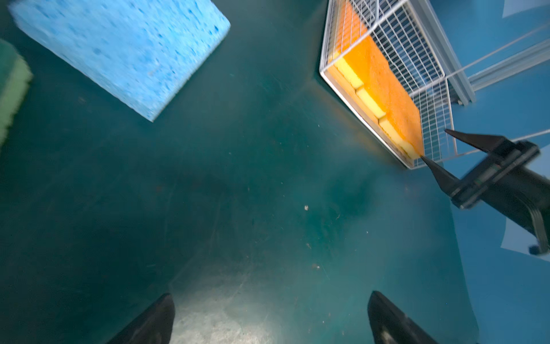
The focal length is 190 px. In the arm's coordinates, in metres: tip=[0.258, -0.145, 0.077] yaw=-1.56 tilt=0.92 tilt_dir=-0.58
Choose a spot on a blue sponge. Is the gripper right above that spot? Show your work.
Blue sponge: at (138, 44)
Going straight down, the gripper lands at: (220, 270)
Error right in the image ≈ -0.073 m
Error up in the image ≈ 0.143 m
Image right, in the arm's axes = (cos(yaw), sin(yaw)) = (cos(-1.56), sin(-1.56)) = (0.011, -1.000)
Image up, in the arm's axes = (-sin(yaw), cos(yaw)) = (1.000, 0.011)
Move = error right × image right + error up × image up = -0.073 × (0.011, -1.000) + 0.143 × (1.000, 0.011) = (0.142, 0.075) m
New position = tip + move = (0.258, -0.145) + (0.142, 0.075) = (0.400, -0.070) m
Length of the move = √(0.142² + 0.075²) = 0.161 m
Lined up (within 0.02 m)? 0.161 ≥ 0.02, so no
